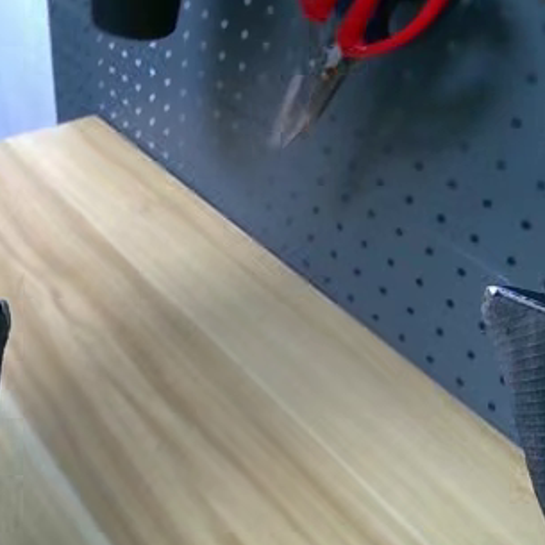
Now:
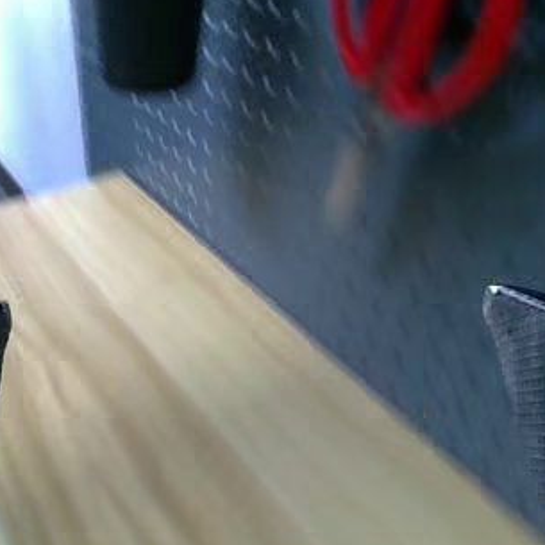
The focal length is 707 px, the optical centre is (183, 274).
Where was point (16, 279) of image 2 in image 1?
[10, 213]
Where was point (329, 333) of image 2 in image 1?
[295, 254]
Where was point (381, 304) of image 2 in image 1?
[343, 225]
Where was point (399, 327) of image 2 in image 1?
[358, 244]
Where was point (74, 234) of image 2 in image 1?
[58, 172]
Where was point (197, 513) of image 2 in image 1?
[193, 401]
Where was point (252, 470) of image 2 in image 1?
[237, 366]
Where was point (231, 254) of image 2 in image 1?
[203, 188]
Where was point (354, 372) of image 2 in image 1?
[318, 287]
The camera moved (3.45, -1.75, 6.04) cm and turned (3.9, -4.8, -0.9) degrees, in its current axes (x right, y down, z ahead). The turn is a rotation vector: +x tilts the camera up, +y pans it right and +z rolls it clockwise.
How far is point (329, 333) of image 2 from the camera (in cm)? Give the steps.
Same point in image 1: (295, 254)
Lens distortion: small
With the camera's turn undone = (295, 254) rotated by (-3.9, 4.8, 0.9) degrees = (357, 305)
Parallax in x = 357 − 329 = 28 px
Pixels from centre = 357 − 183 = 174 px
Depth = (focal length × move right − pixels from centre × move ahead) ÷ parallax = (707 × 3.45 − 174 × 6.04) ÷ 28 = (2439.15 − 1050.96) ÷ 28 = 1388.19 ÷ 28 = 49.6 cm
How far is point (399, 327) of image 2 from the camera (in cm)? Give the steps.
Same point in image 1: (358, 244)
Lens distortion: small
With the camera's turn undone = (358, 244) rotated by (-3.9, 4.8, 0.9) degrees = (422, 295)
Parallax in y = 295 − 327 = -32 px
Pixels from centre = 295 − 274 = 21 px
Depth = (focal length × move down − pixels from centre × move ahead) ÷ parallax = (707 × (-1.75) − 21 × 6.04) ÷ (-32) = (-1237.25 − 126.84) ÷ (-32) = -1364.09 ÷ (-32) = 42.6 cm
